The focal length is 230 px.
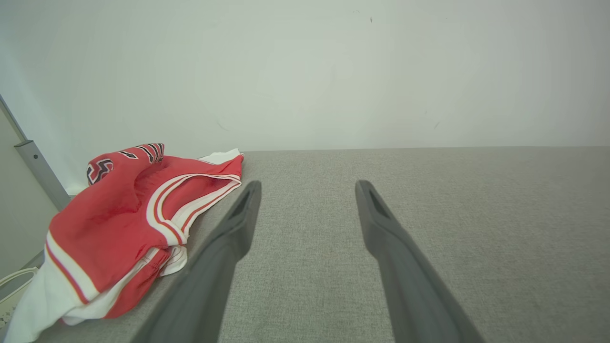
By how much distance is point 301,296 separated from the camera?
0.207 m

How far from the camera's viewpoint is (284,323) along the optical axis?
19.0 centimetres

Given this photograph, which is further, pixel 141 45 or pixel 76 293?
pixel 141 45

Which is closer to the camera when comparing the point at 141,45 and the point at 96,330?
the point at 96,330

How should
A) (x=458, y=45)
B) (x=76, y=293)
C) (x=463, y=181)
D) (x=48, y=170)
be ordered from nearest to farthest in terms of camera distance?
(x=76, y=293) → (x=463, y=181) → (x=458, y=45) → (x=48, y=170)

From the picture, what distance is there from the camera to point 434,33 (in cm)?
50.3

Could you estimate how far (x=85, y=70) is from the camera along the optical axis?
60.2cm

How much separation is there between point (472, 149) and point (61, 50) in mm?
1044

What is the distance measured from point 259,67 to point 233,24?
10.9cm

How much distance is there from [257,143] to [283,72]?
204 mm

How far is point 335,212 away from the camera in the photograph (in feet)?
0.950

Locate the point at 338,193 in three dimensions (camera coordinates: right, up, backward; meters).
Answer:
(0.046, -0.016, -0.323)

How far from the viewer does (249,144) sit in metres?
0.672

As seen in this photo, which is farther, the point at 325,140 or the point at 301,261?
the point at 325,140

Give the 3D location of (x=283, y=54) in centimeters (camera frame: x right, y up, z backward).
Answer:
(-5.3, 31.1, -55.4)

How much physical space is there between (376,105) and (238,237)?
1.942ft

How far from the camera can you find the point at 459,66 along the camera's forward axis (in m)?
0.530

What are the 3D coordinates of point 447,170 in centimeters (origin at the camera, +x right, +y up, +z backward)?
(22.6, 1.9, -36.2)

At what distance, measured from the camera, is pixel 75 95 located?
2.096 ft

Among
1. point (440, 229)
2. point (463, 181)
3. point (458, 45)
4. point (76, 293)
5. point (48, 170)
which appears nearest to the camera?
point (76, 293)

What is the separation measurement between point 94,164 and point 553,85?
0.921m

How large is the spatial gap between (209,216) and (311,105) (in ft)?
1.357

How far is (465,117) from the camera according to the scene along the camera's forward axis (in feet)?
1.914
